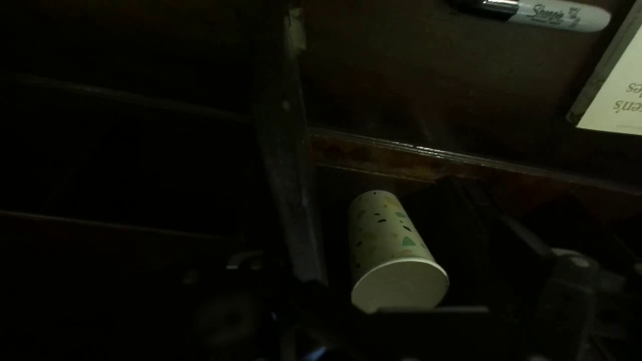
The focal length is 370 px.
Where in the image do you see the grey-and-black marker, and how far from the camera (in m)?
[556, 14], 0.291 m

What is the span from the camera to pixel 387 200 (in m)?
0.379

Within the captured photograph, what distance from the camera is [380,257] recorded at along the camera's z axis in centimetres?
30.9

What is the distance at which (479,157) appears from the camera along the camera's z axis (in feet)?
1.260

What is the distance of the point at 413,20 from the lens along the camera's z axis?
0.296m

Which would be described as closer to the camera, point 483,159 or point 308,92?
point 308,92

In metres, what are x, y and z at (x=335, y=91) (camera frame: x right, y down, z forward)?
(0.012, -0.082, 0.327)

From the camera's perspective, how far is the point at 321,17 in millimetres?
289

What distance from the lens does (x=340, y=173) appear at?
0.374 metres

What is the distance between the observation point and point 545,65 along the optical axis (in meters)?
0.328

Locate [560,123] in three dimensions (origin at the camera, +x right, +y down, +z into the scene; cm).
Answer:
(23.7, -6.0, 36.7)

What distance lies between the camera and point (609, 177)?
1.364ft

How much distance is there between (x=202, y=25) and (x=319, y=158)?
0.505 feet

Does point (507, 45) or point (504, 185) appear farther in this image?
point (504, 185)

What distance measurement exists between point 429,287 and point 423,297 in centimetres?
1.3

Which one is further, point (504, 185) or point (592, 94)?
point (504, 185)

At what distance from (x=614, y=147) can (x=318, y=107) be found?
31.9 cm

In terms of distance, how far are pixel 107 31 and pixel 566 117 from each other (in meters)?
0.416
